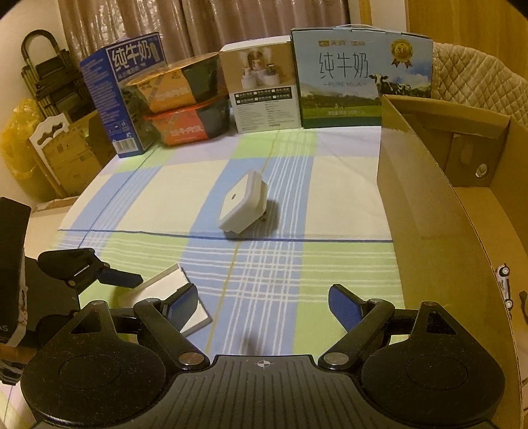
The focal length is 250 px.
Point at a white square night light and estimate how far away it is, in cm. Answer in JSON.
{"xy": [243, 205], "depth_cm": 25.3}
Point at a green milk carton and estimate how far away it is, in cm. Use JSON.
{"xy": [361, 78], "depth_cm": 36.2}
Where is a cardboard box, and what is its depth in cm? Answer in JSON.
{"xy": [429, 205], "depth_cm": 14.1}
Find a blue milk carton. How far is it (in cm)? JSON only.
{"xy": [122, 96], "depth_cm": 40.8}
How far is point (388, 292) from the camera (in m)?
0.209
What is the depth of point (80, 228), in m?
0.368
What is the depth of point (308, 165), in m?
0.368
